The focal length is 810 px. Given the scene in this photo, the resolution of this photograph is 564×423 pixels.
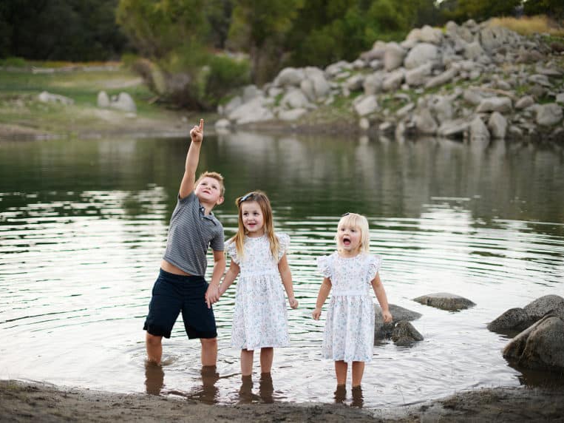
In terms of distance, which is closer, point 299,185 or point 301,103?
point 299,185

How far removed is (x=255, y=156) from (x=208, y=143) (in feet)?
26.7

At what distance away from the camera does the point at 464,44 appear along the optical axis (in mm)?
50484

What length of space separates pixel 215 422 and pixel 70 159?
24883 mm

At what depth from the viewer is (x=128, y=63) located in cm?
5346

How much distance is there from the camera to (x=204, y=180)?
7403 mm

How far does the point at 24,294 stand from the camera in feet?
32.9

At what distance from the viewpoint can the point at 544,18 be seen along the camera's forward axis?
54.9 m

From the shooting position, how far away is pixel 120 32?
2891 inches

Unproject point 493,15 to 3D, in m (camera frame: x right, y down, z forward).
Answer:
(15.64, -14.46, 60.25)

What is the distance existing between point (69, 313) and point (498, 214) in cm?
983

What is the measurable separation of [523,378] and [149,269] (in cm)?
583

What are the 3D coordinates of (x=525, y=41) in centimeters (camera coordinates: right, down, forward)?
(1467, -1028, 4915)

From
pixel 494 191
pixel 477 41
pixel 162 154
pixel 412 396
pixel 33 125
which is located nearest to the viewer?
pixel 412 396

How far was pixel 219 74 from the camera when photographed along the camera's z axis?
5455 centimetres

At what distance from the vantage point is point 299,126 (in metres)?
49.2

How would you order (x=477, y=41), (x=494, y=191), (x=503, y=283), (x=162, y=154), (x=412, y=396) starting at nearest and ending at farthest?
1. (x=412, y=396)
2. (x=503, y=283)
3. (x=494, y=191)
4. (x=162, y=154)
5. (x=477, y=41)

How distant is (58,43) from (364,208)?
57.3 metres

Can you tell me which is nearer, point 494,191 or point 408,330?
point 408,330

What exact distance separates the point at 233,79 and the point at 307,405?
50.3 metres

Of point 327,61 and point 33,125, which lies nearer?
point 33,125

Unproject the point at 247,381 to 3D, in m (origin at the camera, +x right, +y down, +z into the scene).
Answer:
(-0.30, 1.48, 7.11)

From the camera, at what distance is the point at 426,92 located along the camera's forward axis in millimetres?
46753
